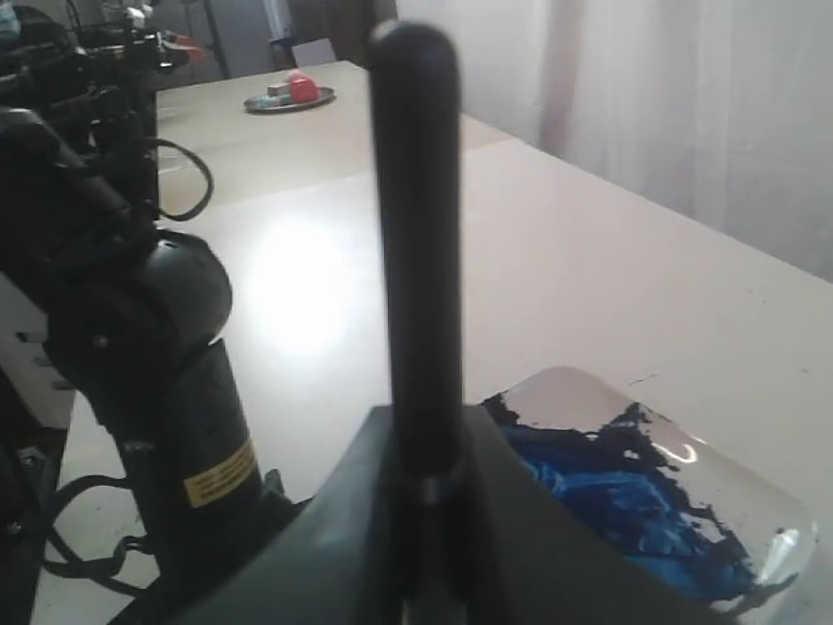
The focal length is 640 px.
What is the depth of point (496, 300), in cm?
72.6
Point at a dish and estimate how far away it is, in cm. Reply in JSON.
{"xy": [729, 503], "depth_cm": 43.2}
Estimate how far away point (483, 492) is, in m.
0.09
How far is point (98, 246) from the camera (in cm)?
27.6
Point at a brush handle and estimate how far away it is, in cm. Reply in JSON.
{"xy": [417, 235], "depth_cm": 8.1}
